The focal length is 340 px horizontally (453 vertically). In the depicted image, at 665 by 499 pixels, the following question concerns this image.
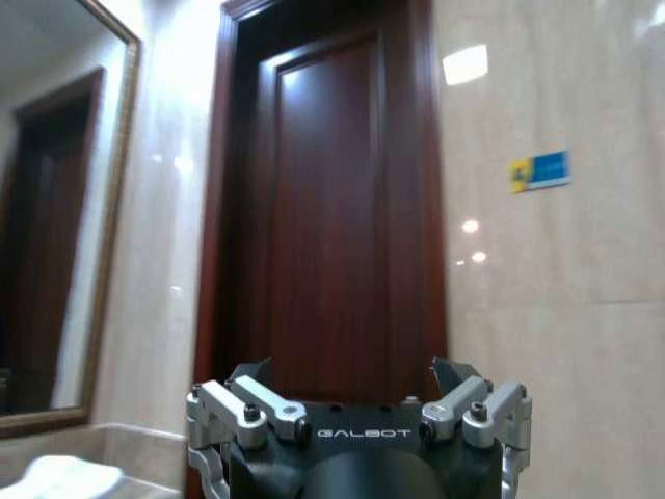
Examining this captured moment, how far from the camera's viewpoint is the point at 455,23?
0.894m

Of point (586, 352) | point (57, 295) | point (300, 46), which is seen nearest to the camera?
point (586, 352)

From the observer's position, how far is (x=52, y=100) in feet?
5.221

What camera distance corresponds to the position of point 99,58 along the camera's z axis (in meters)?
1.486

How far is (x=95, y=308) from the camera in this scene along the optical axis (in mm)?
1132

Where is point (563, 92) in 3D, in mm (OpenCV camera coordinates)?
(520, -278, 762)

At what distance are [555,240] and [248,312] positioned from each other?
0.863 meters

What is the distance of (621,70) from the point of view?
725 mm

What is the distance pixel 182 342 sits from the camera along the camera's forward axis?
1071 mm

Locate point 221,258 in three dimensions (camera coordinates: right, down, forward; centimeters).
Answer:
(-37.2, 0.7, 111.3)

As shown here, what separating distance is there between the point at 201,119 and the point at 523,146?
103.0 cm

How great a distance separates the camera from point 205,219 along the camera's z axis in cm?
109.6

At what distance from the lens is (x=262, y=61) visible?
1.280 meters

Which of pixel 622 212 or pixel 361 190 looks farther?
pixel 361 190

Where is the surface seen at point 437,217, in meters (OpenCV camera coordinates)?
(0.246, -0.067, 0.806)

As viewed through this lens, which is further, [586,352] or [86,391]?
[86,391]

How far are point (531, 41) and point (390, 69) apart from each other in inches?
15.22

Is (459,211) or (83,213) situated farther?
(83,213)

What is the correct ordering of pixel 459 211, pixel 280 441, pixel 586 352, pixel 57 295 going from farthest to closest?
pixel 57 295 > pixel 459 211 > pixel 586 352 > pixel 280 441

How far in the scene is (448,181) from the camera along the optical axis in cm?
83.1

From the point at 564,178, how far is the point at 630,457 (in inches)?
16.54

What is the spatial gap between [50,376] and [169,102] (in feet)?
3.031

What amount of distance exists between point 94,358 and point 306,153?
0.878m
